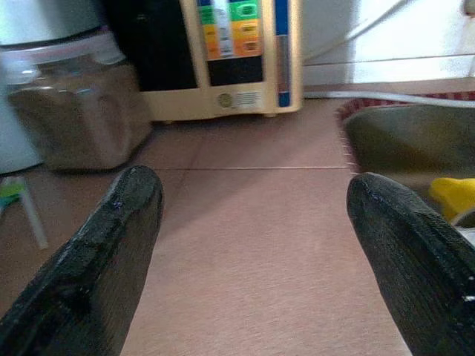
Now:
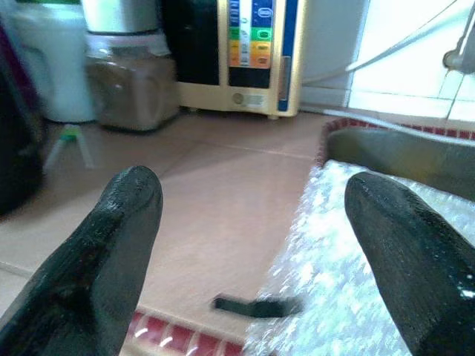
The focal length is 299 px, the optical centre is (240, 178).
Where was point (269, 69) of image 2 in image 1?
[260, 56]
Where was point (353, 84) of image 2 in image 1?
[356, 54]
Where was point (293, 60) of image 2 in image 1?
[290, 39]
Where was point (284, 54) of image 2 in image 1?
[278, 33]
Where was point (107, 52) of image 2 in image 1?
[35, 72]
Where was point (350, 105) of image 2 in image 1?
[356, 80]
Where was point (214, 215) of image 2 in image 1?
[243, 297]
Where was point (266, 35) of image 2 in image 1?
[250, 10]
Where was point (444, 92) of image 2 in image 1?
[466, 46]
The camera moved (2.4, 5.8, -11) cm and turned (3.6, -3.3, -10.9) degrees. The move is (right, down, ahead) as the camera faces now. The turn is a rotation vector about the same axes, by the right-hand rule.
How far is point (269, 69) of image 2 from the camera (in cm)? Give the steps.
In image 1: (260, 56)
Lens distortion: small
With the camera's turn undone = (260, 56) rotated by (-3.6, 3.3, 10.9) degrees = (297, 84)
Parallax in x = 297 - 269 = 28 px
Pixels from centre = 297 - 240 = 57 px
Depth = (focal length · move right - pixels from centre · move ahead) / parallax = (299 · 2.4 - 57 · (-11)) / 28 = (717.6 - (-627)) / 28 = 1344.6 / 28 = 48.0 cm
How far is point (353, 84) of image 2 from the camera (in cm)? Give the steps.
In image 1: (356, 54)
Lens distortion: small
With the camera's turn undone = (356, 54) rotated by (-3.6, 3.3, 10.9) degrees = (393, 98)
Parallax in x = 393 - 353 = 40 px
Pixels from centre = 393 - 240 = 153 px
Depth = (focal length · move right - pixels from centre · move ahead) / parallax = (299 · 2.4 - 153 · (-11)) / 40 = (717.6 - (-1683)) / 40 = 2400.6 / 40 = 60.0 cm
